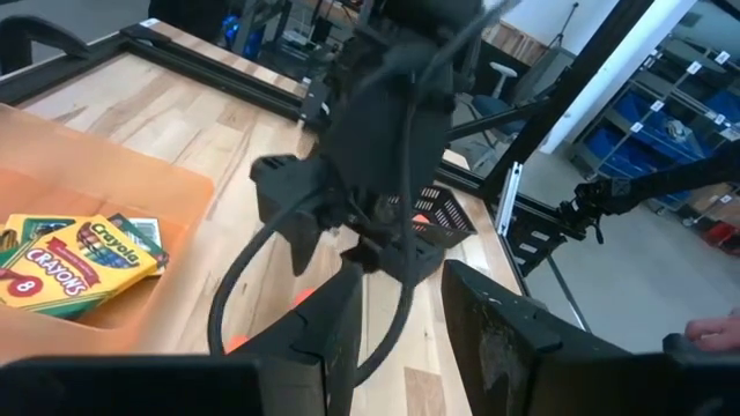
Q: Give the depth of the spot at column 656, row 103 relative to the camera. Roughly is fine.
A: The spot at column 656, row 103 sits about 146 inches away.
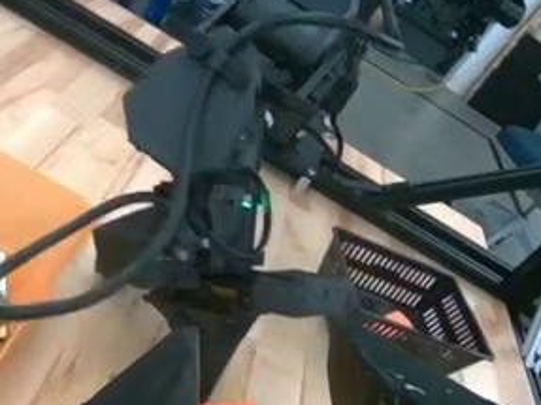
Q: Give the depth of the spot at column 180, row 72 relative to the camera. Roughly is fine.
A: The spot at column 180, row 72 sits about 12 inches away.
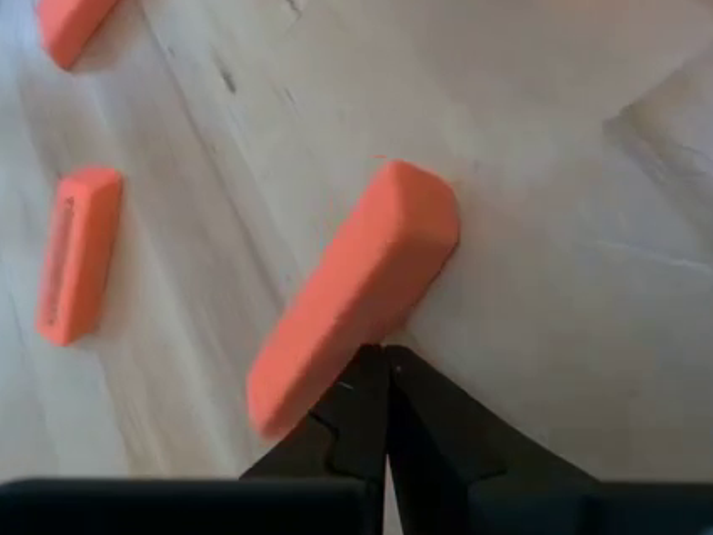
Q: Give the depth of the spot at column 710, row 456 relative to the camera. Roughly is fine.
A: The spot at column 710, row 456 sits about 3 inches away.
